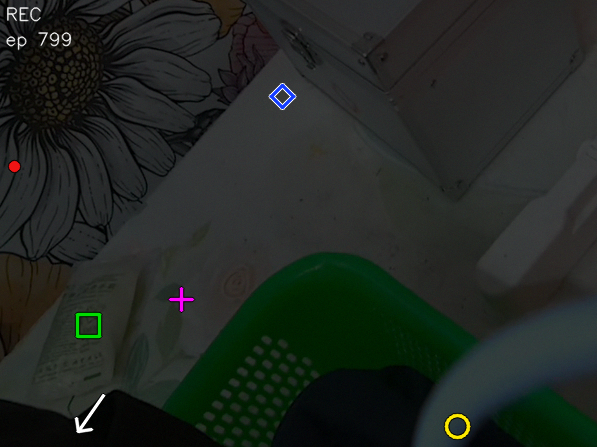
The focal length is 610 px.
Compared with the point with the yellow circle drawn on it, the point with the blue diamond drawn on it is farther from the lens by 570 mm.
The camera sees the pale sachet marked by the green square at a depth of 587 mm.
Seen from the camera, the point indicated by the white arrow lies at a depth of 210 mm.
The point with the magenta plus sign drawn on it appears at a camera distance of 580 mm.
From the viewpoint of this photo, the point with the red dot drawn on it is 650 mm away.
